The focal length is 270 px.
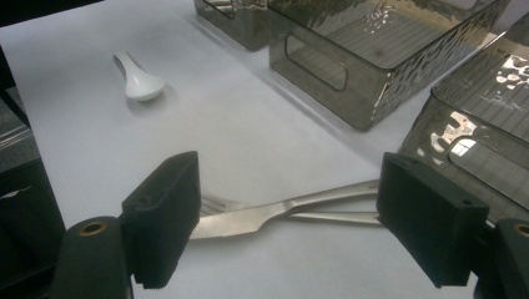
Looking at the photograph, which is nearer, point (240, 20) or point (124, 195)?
point (124, 195)

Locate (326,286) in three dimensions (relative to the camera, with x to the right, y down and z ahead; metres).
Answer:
(0.044, 0.096, 0.189)

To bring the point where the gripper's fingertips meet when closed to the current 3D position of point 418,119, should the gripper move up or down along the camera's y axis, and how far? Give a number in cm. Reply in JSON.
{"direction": "up", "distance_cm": 3.0}

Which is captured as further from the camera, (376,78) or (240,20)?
(240,20)

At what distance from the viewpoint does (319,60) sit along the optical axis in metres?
0.333

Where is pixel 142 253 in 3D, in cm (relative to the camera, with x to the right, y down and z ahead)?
(-3.0, 2.6, 6.7)

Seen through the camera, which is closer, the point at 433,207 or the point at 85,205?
the point at 433,207

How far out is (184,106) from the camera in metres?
0.303

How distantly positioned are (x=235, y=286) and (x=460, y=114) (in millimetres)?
197

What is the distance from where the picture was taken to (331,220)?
8.47 inches

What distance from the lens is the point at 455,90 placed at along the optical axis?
254 mm

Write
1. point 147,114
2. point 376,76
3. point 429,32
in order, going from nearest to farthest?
point 376,76 → point 147,114 → point 429,32

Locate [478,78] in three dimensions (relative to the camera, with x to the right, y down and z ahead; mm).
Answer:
(238, -80, 299)

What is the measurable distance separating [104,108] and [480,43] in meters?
0.479

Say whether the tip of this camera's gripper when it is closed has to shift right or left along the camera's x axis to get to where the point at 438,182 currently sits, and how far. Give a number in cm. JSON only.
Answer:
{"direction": "right", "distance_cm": 4.0}

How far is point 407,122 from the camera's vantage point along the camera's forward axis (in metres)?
0.281

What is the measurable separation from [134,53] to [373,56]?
12.48 inches

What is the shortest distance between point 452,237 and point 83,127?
12.92 inches

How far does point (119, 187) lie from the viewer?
242 millimetres

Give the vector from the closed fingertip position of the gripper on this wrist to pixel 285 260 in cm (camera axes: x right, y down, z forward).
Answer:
(0.7, 7.6, 8.8)

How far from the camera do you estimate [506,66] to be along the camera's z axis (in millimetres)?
330

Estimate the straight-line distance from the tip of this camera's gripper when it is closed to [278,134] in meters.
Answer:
0.164

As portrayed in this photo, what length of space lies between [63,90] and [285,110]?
10.59 inches

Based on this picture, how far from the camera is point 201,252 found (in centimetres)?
20.6

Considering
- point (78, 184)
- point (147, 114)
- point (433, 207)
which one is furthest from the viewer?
point (147, 114)

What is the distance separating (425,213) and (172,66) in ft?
1.118

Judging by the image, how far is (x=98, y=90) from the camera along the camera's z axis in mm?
324
